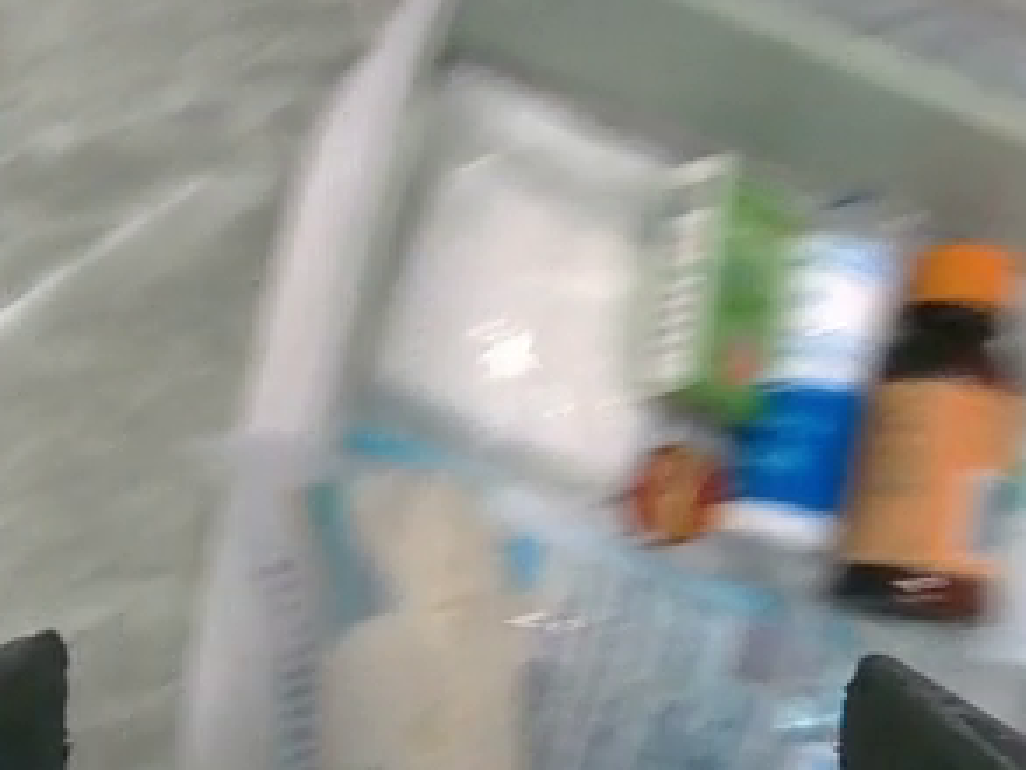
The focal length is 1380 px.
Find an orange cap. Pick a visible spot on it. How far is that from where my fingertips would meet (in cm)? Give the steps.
Where the fingertips would meet: pixel (452, 676), depth ≈ 14.9 cm
Orange cap: pixel (968, 274), depth ≈ 36.4 cm
Ahead = object depth − fingertip depth = 36.4 − 14.9 = 21.5 cm
Right of the fingertips ≈ 12.9 cm
Down from the fingertips ≈ -8.1 cm
Straight-line distance = √(ahead² + right² + down²) = √(21.5² + 12.9² + (-8.1)²) = 26.3 cm
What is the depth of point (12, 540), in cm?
31.8
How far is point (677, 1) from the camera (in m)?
0.30
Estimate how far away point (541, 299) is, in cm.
33.6
